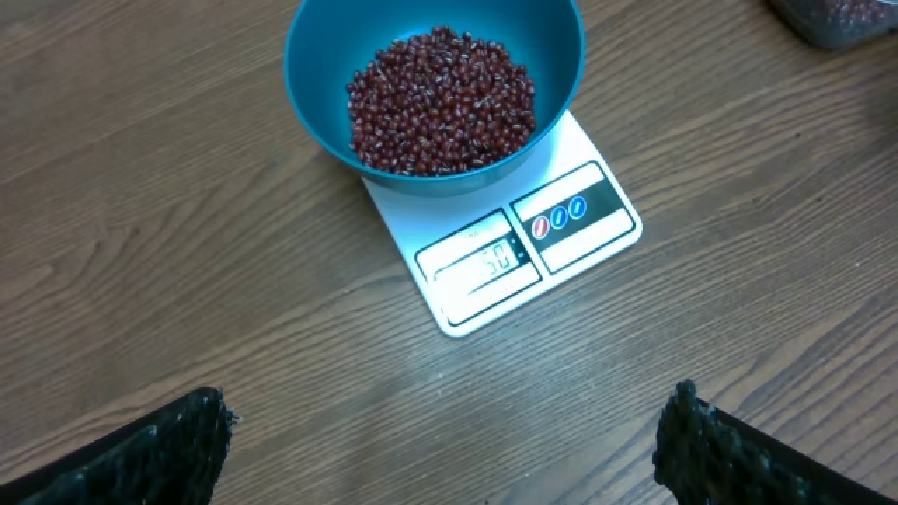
How far in front of the tool tip does the small white scale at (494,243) sit along the approach axis, ignoring sideways offset (inches)? Answer in JSON.
Answer: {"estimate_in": 8.1}
If I want the fingers aimed exactly at the bright blue bowl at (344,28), how do I shift them without going forward (inches)? Answer in JSON. Count right and down as positive.
Answer: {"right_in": -2.7, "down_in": -2.9}
L/R offset to the small white scale from the tips (inches)? Answer in JSON. Count right as positive.
Answer: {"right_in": 1.2}
Estimate depth: the bright blue bowl. Give it in inches. Answer in JSON.
Answer: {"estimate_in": 11.6}
